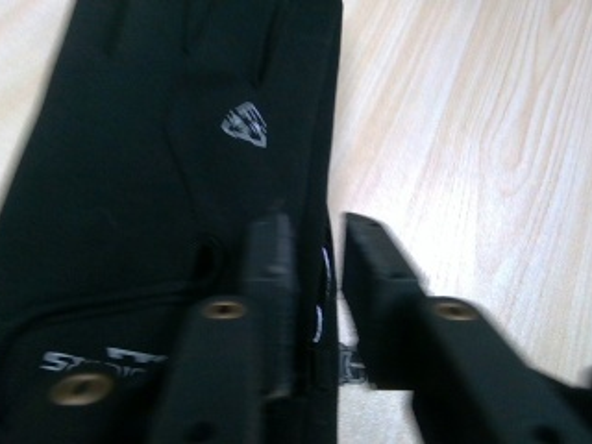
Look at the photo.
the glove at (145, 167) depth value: 0.131 m.
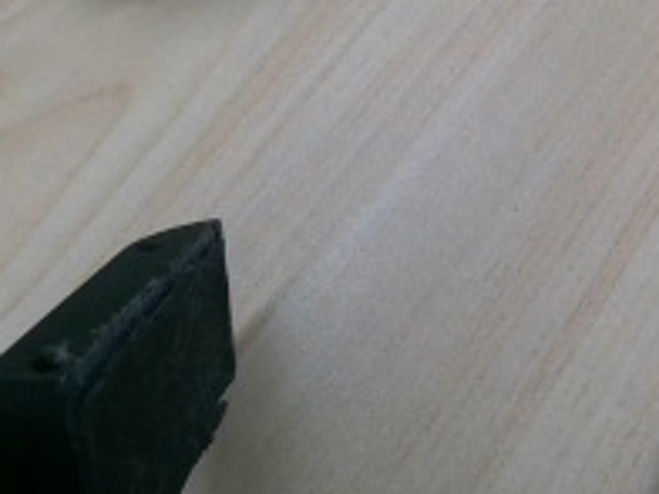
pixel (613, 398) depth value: 0.098 m.
